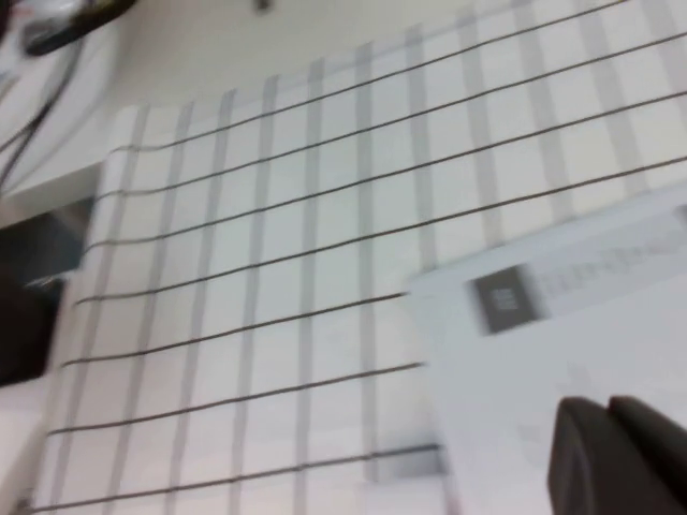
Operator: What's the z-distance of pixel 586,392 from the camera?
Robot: 305 millimeters
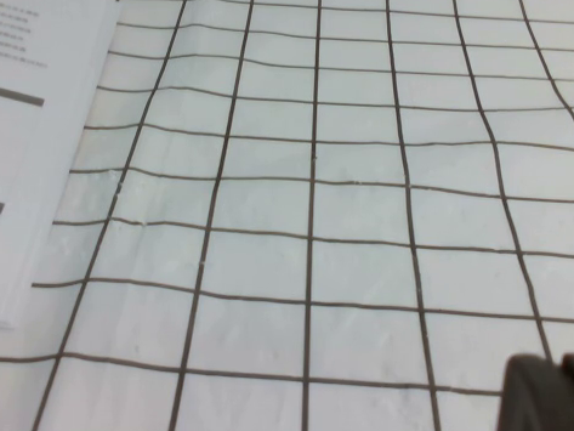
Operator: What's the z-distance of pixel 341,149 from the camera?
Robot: 399 millimeters
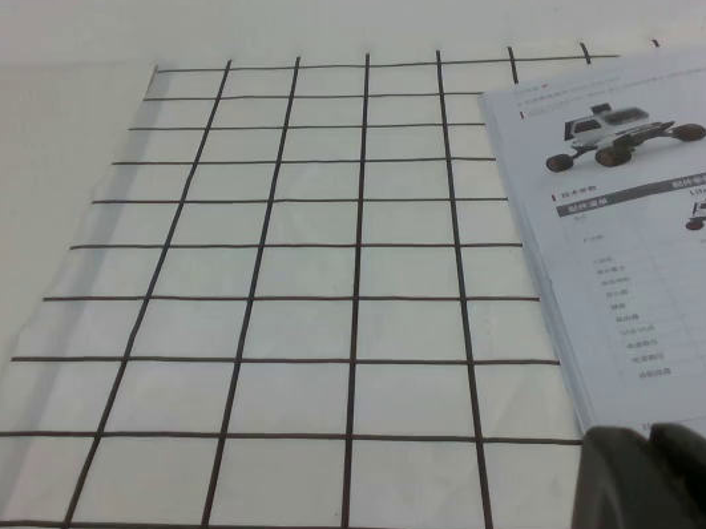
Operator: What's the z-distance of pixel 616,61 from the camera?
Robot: 489 millimeters
